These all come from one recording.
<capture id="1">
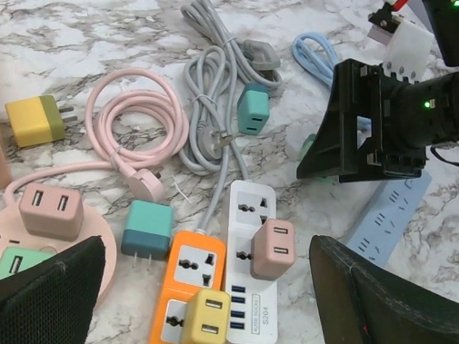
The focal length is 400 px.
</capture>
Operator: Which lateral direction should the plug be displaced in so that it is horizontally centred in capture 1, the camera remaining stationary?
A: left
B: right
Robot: B
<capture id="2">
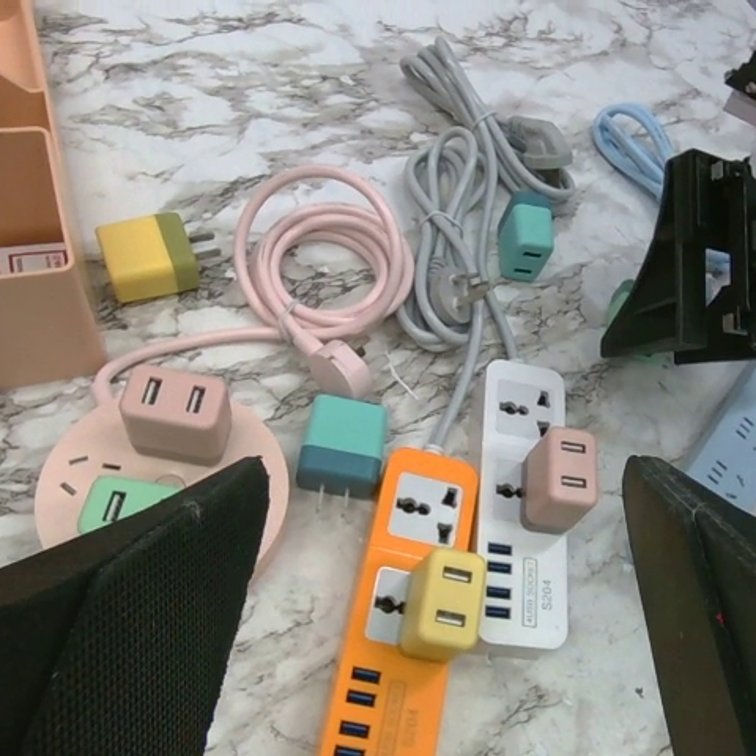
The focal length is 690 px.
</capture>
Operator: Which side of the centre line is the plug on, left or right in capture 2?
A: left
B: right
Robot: A
